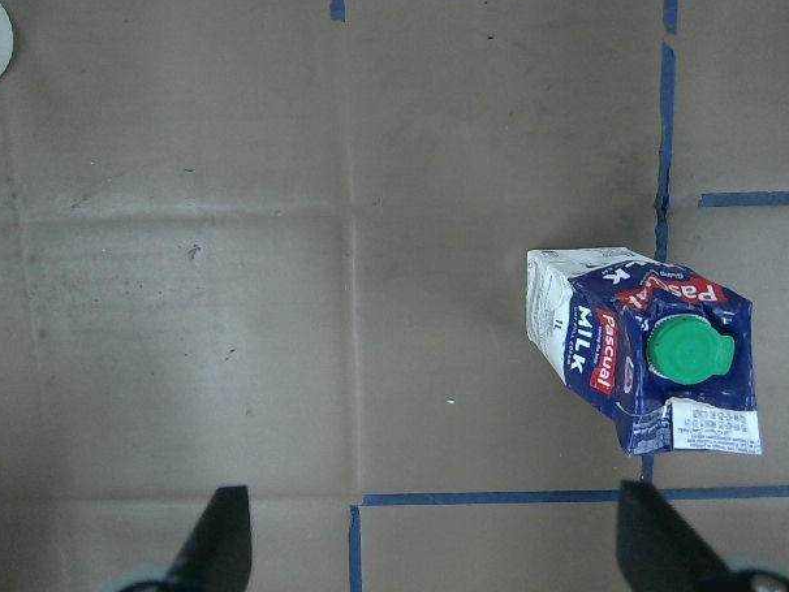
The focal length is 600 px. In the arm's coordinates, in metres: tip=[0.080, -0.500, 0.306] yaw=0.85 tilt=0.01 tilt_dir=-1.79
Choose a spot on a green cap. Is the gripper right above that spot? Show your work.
Green cap: pixel (688, 351)
Where the gripper would land: (407, 313)
Gap right in the image ≈ 0.124 m
Gap up in the image ≈ 0.010 m (measured in the arm's xy plane; from this camera angle, the point appears below the landing spot)
Image right, in the arm's axes = (cos(yaw), sin(yaw)) = (cos(0.85), sin(0.85)) = (0.660, 0.751)
Image up, in the arm's axes = (-sin(yaw), cos(yaw)) = (-0.751, 0.660)
Move = gap right · image right + gap up · image up = 0.124 · (0.660, 0.751) + 0.010 · (-0.751, 0.660) = (0.074, 0.100) m
Target = tip + move = (0.080, -0.500) + (0.074, 0.100) = (0.154, -0.400) m
Distance to move = √(0.074² + 0.100²) = 0.124 m
Lined up (within 0.02 m)? 0.124 ≥ 0.02, so no
